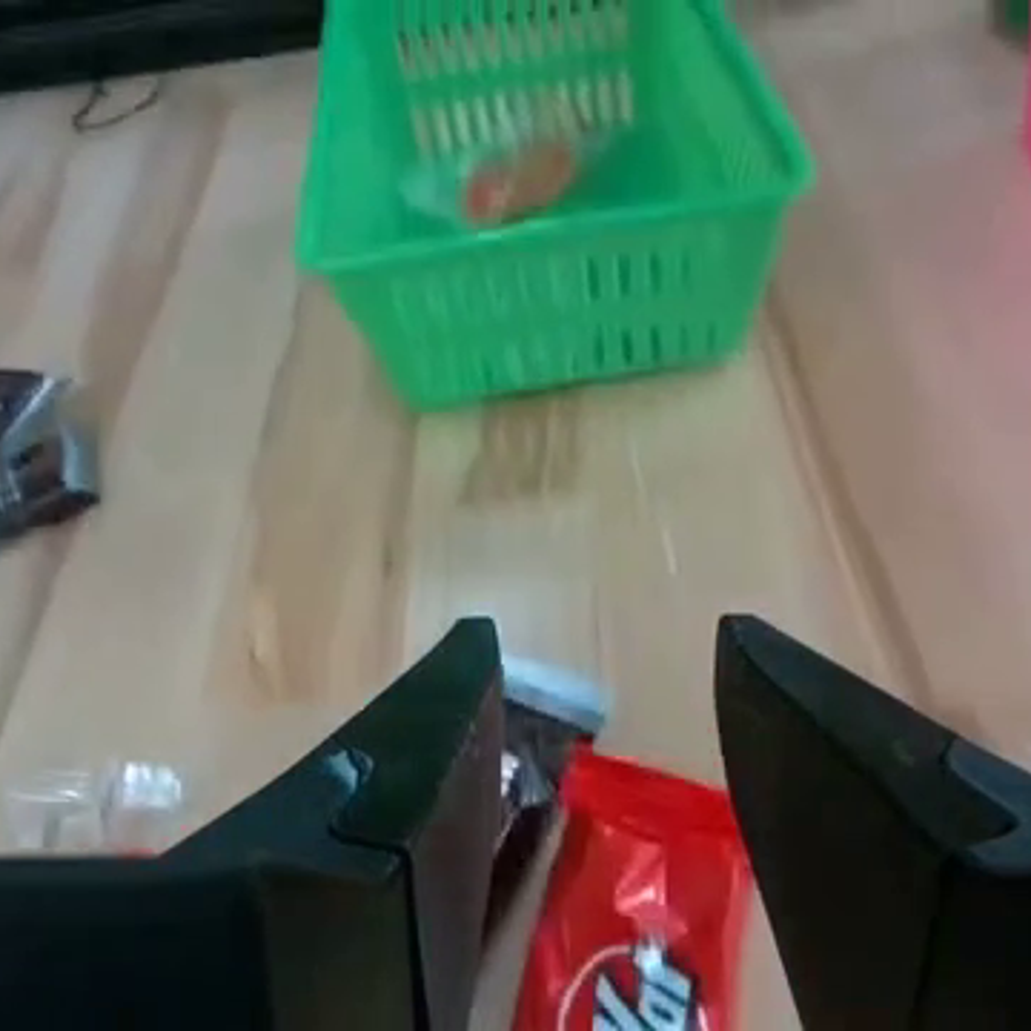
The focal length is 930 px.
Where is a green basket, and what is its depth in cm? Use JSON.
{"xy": [599, 290], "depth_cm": 21.2}
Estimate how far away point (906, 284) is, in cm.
25.5
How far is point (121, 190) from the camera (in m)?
0.349
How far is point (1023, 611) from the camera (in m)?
0.185
